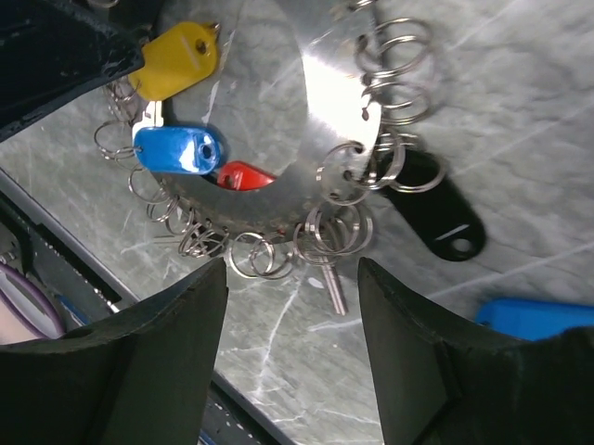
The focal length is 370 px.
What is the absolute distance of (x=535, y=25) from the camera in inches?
3.81

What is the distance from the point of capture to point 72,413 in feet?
0.18

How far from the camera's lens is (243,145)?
16.3cm

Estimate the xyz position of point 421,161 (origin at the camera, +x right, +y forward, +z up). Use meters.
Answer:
(0.040, 0.125, 0.020)

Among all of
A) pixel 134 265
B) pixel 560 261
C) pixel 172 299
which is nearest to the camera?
pixel 172 299

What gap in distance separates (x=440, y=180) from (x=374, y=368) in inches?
2.60

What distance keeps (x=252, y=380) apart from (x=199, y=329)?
0.507 feet

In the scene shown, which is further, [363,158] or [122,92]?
[122,92]

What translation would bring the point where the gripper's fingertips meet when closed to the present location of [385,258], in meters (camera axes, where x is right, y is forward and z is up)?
(0.039, 0.002, 0.003)

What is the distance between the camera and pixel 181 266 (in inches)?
9.01

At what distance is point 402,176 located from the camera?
13.1 centimetres

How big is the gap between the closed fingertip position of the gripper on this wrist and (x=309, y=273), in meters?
0.03

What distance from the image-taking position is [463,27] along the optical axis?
105mm

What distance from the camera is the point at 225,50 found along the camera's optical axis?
147 mm

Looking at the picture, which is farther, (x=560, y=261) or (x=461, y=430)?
(x=560, y=261)

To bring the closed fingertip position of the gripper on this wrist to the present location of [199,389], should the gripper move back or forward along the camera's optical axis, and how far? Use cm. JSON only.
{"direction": "back", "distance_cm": 4.1}

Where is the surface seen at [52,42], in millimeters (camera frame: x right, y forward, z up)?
(-83, 119, 59)

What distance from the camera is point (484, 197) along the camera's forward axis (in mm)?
122

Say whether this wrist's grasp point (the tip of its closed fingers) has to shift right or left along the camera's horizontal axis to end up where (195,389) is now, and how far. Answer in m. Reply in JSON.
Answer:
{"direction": "left", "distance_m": 0.026}

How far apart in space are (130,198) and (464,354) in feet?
0.73

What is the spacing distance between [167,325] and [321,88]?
0.10 m

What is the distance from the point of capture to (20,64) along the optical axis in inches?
4.55

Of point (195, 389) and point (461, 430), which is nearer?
point (461, 430)

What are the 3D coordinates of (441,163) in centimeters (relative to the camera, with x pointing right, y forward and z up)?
(4.6, 12.3, 1.9)

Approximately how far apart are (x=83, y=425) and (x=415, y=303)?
7.5 cm

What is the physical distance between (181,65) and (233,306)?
13.5 cm

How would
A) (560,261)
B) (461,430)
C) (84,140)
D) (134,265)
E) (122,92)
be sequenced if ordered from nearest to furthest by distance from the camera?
(461,430) < (560,261) < (122,92) < (84,140) < (134,265)
